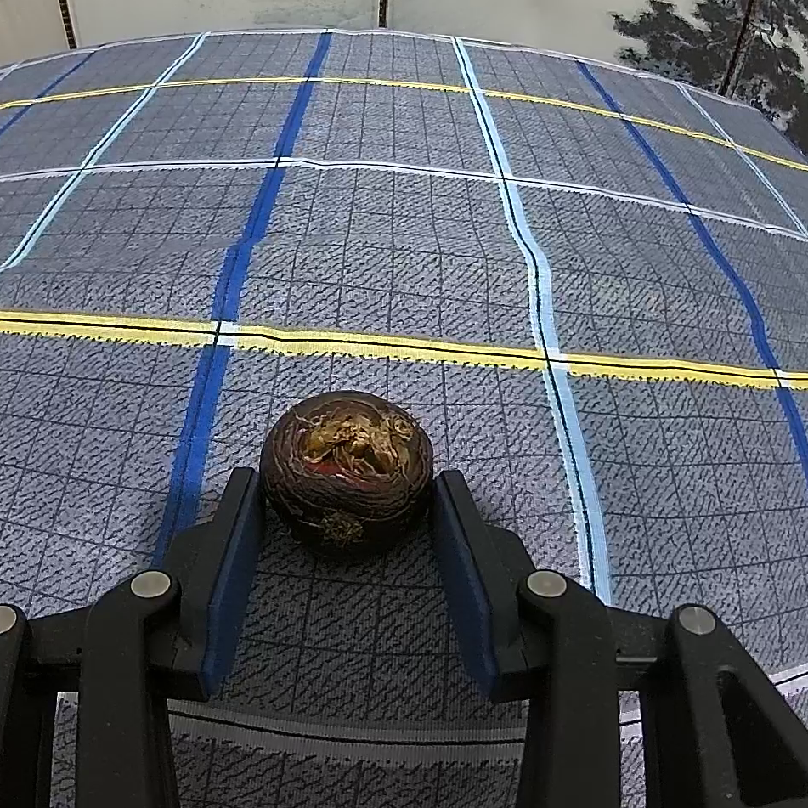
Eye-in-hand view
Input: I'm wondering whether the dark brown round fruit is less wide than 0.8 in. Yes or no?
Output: no
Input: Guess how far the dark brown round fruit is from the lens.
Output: 4.2 in.
